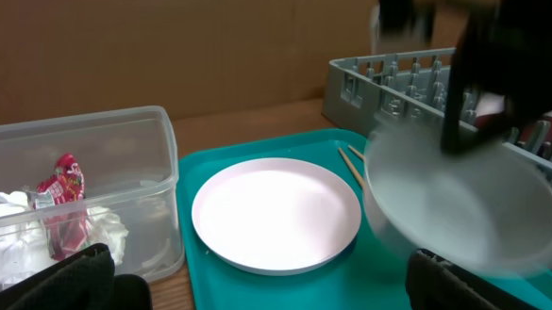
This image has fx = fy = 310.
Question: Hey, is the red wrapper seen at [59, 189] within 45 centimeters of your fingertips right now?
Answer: Yes.

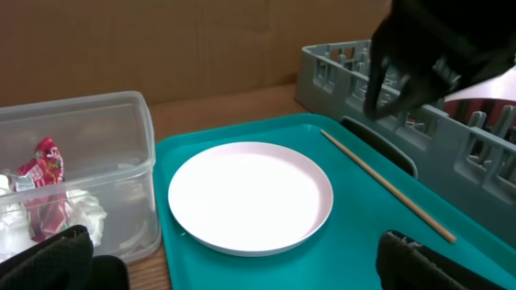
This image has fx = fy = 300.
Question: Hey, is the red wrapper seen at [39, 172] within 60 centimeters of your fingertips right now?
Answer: Yes.

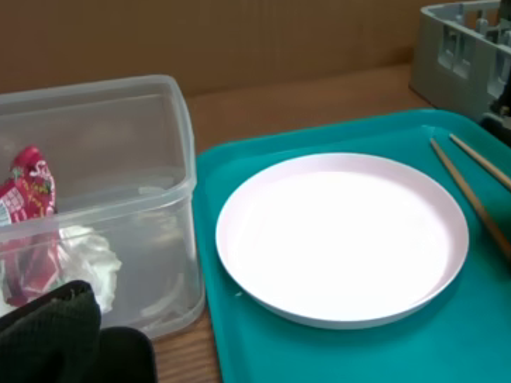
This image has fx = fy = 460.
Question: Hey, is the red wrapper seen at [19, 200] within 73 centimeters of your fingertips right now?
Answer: Yes.

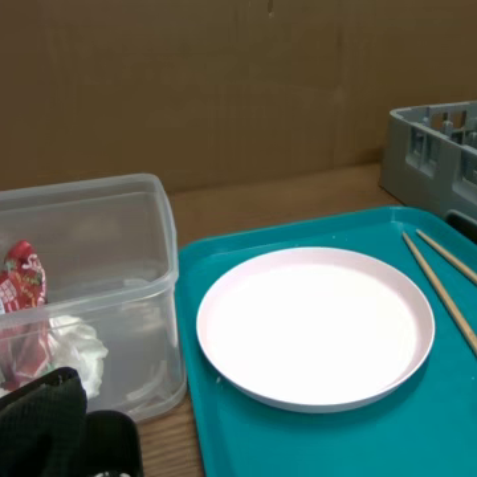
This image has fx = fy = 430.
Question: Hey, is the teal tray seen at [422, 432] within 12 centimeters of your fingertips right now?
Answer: No.

